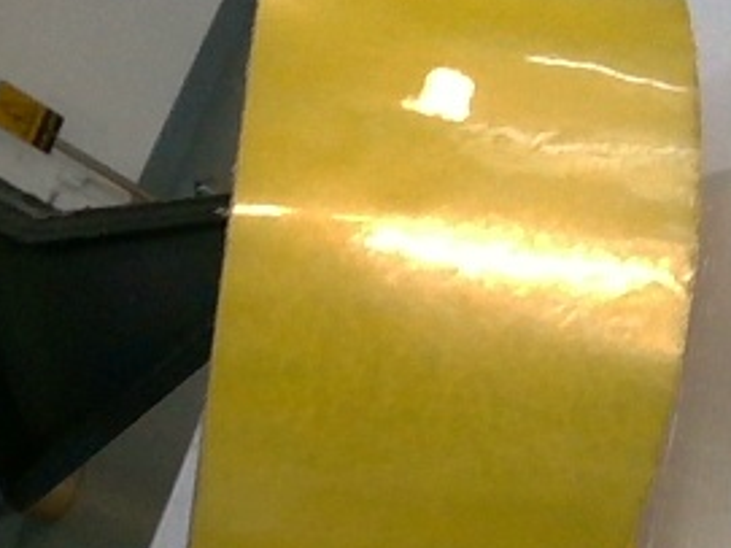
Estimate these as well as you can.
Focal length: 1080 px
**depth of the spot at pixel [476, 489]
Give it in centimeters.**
Its depth is about 9.6 cm.

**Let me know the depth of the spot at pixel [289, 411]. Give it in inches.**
That's 3.7 in.

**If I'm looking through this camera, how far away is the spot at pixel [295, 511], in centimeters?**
That's 9.7 cm.

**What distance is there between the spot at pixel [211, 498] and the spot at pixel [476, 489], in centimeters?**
Roughly 2.4 cm.

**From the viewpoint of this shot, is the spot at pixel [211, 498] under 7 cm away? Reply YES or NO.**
NO

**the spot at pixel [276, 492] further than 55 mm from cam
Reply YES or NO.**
YES

